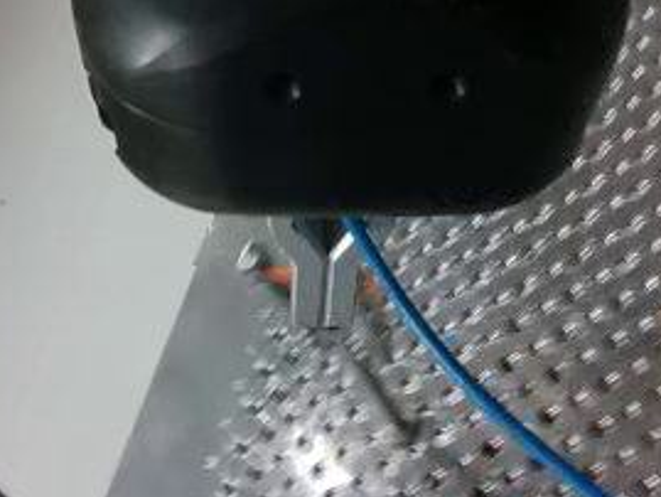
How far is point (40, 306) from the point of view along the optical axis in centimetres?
130.0

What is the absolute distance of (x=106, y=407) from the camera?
3.910 feet

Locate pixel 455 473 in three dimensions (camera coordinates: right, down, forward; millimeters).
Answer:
(53, 96, 321)

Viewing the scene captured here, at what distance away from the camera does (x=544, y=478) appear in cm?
31.2

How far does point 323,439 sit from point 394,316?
6.8 centimetres

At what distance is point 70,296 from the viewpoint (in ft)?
4.252

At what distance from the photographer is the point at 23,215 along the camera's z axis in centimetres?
140.8

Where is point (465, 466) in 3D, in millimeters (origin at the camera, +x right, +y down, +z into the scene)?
(58, 93, 324)

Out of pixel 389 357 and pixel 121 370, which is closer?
pixel 389 357

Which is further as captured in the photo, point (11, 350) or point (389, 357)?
point (11, 350)

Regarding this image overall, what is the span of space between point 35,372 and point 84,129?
0.510 meters

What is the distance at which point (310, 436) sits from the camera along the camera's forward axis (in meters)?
0.345

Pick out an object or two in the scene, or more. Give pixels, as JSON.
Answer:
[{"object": "blue cable", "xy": [475, 382]}]

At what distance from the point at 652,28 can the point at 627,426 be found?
0.717ft

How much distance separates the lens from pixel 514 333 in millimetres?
344

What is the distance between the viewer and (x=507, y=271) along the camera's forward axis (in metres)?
0.360

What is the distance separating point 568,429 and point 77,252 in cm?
116.6

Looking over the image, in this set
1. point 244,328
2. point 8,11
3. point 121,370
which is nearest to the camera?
point 244,328
